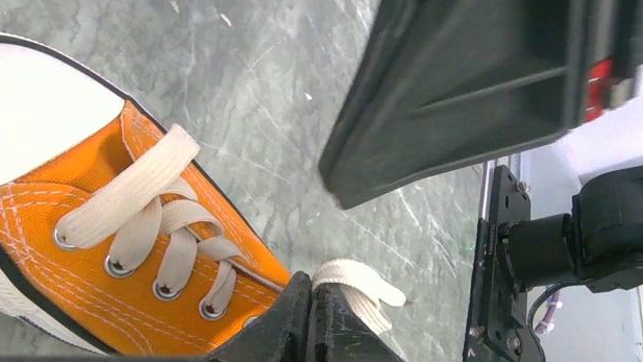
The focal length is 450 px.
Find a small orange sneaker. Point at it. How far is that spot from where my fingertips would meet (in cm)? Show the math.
Where the fingertips would meet: at (318, 283), depth ≈ 14.9 cm
Small orange sneaker: at (59, 198), depth ≈ 13.4 cm
Forward = object depth - fingertip depth = 13.4 - 14.9 = -1.5 cm
Right of the fingertips ≈ -7.7 cm
Down from the fingertips ≈ -2.7 cm
Distance = √(forward² + right² + down²) = √((-1.5)² + (-7.7)² + (-2.7)²) = 8.3 cm
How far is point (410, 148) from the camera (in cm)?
14.4
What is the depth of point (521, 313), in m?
0.415
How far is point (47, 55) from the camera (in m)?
0.149
